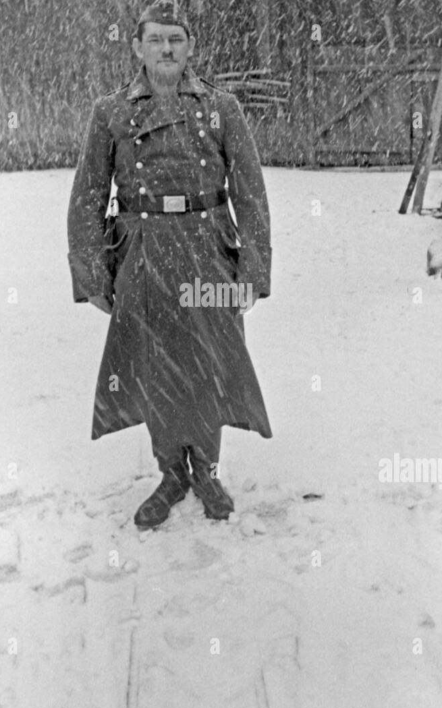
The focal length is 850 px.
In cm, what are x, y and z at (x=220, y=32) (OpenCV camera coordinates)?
(-1, -401, 1054)

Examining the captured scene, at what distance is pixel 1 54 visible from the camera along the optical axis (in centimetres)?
1091

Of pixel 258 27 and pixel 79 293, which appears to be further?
pixel 258 27

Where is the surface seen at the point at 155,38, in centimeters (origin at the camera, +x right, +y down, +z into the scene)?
(-23, -109, 291)

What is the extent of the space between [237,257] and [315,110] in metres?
7.99

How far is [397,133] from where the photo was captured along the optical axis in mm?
10823

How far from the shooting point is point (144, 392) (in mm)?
3254

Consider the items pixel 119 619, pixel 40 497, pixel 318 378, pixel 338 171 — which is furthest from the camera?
pixel 338 171

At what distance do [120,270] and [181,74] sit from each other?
2.44 feet

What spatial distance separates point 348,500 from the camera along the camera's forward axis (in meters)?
3.49

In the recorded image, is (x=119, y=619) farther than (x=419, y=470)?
No

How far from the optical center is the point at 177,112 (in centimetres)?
302

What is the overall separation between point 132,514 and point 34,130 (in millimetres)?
8819

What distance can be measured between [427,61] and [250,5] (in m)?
2.33

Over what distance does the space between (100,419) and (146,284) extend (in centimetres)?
55

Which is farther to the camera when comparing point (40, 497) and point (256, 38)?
point (256, 38)

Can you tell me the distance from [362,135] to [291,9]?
1.78m

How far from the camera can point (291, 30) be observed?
10503 millimetres

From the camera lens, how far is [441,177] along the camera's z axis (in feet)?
31.8

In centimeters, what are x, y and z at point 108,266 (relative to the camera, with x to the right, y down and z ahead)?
(-42, -33, 323)

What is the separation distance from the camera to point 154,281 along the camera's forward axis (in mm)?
3136

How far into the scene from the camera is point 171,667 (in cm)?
258

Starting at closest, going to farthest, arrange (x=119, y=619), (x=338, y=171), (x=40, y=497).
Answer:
(x=119, y=619), (x=40, y=497), (x=338, y=171)
